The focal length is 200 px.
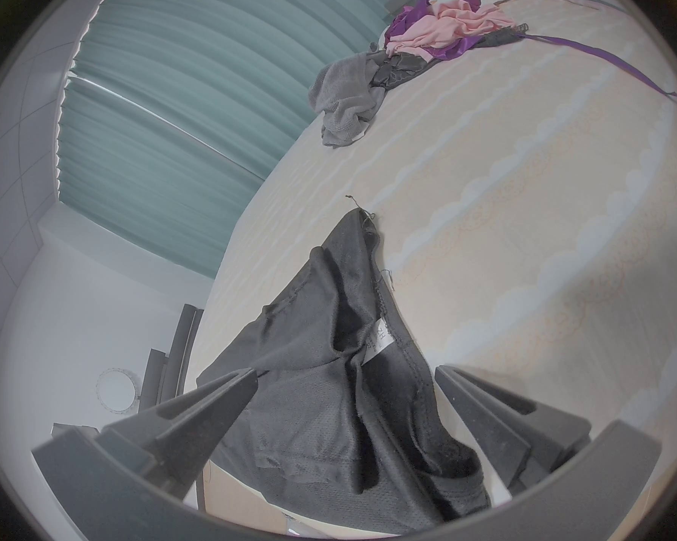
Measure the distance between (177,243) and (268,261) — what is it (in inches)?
89.85

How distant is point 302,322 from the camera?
0.576 ft

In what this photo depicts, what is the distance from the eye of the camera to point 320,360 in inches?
5.00

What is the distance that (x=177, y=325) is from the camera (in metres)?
1.81

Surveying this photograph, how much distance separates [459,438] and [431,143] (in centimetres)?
22.8

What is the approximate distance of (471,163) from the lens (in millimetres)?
120

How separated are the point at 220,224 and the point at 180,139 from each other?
888 mm

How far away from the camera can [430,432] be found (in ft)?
0.23

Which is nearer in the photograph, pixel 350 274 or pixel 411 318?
pixel 411 318

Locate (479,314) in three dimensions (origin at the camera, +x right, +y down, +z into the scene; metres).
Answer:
(0.072, 0.022, 0.085)

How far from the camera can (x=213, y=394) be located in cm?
6.1

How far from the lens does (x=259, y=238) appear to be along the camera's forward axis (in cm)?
50.4

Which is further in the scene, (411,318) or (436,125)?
(436,125)

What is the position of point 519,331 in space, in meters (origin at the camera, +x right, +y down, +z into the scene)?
(0.083, 0.027, 0.067)

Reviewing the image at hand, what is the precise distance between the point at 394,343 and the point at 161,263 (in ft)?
9.38

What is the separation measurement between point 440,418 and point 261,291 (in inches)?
12.42

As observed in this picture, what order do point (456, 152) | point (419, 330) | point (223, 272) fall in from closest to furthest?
1. point (419, 330)
2. point (456, 152)
3. point (223, 272)

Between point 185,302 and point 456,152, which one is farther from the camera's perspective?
point 185,302

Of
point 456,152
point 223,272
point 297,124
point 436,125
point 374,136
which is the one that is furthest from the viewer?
point 297,124

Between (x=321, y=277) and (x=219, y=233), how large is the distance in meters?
2.16

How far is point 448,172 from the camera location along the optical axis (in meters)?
0.13

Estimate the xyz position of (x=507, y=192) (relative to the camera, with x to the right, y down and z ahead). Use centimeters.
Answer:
(10.4, -4.9, 9.4)

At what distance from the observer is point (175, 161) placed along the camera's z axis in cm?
122.9
